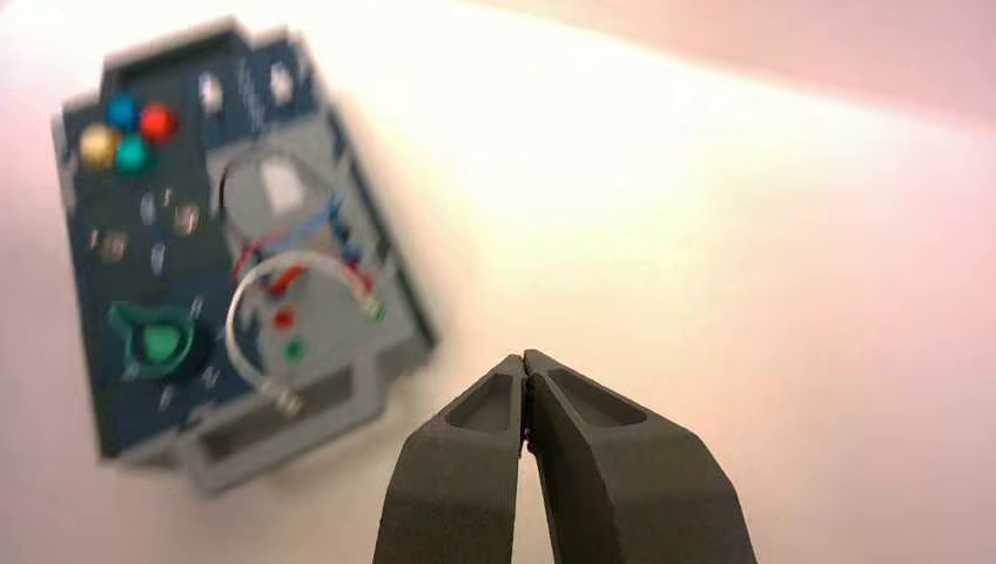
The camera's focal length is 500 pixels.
the box measured width ... 21.7 centimetres.
